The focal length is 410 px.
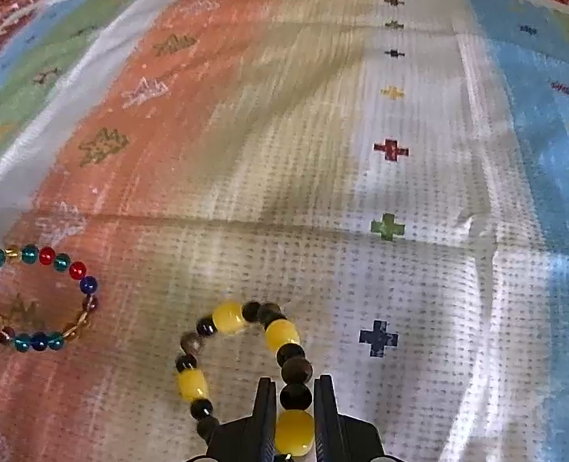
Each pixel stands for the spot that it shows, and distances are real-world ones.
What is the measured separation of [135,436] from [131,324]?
0.055 meters

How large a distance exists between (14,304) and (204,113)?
0.567 ft

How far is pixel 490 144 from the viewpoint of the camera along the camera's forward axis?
227mm

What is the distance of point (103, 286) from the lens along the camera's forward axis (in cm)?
19.8

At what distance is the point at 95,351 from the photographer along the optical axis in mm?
178

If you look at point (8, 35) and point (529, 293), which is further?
point (8, 35)

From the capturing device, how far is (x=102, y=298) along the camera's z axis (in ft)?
0.636

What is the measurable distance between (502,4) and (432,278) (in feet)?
1.297

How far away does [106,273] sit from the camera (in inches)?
7.95

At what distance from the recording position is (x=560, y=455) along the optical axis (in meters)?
0.125

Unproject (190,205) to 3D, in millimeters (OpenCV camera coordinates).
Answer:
(-52, -15, 219)

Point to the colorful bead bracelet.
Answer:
[40, 300]

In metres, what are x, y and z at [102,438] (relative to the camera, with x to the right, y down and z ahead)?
(-0.084, 0.090, 0.152)

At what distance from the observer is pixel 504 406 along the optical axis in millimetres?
142

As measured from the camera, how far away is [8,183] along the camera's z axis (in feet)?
0.846

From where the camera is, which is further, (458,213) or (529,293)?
(458,213)

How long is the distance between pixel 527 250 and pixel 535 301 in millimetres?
28

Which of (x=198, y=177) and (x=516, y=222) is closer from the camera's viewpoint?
(x=516, y=222)
